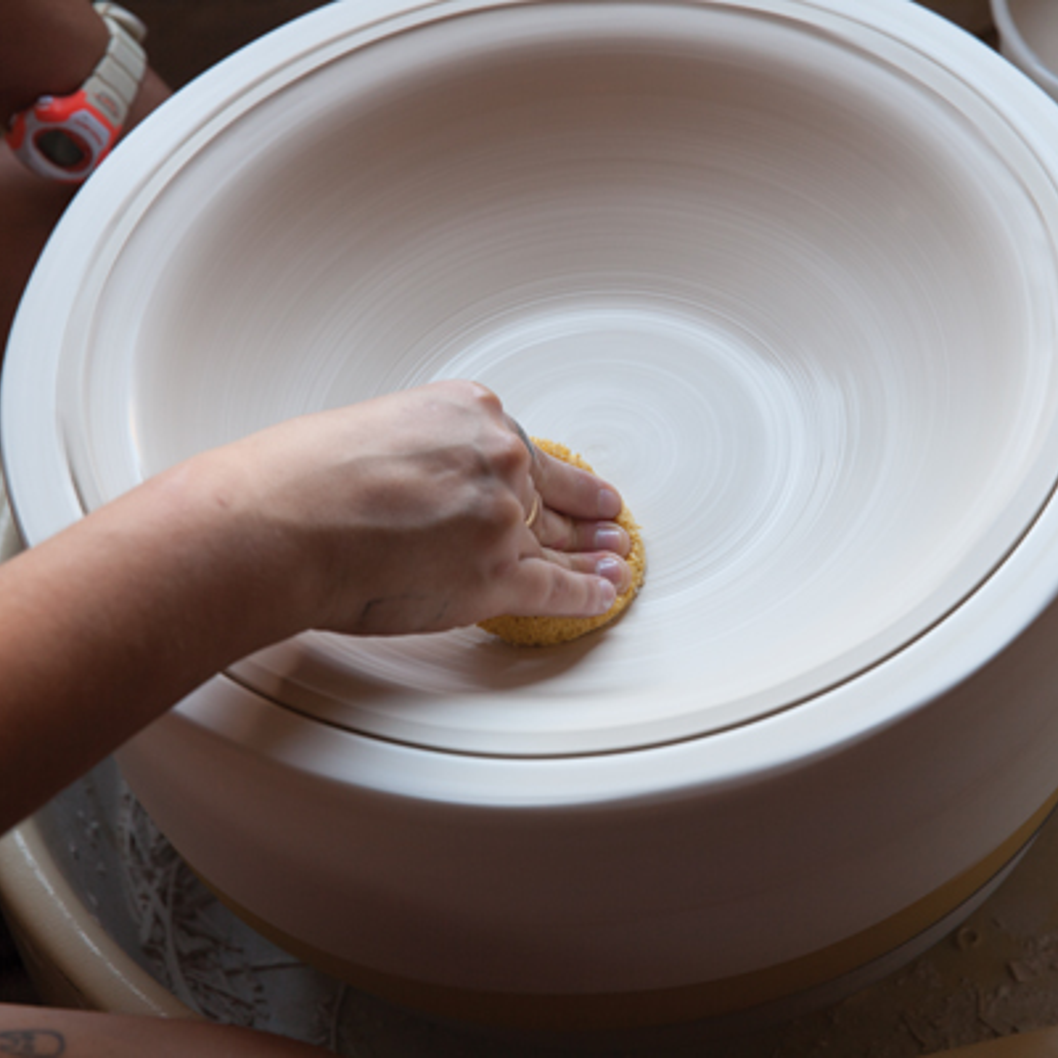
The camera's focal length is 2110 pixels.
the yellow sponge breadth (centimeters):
6
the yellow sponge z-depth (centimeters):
74
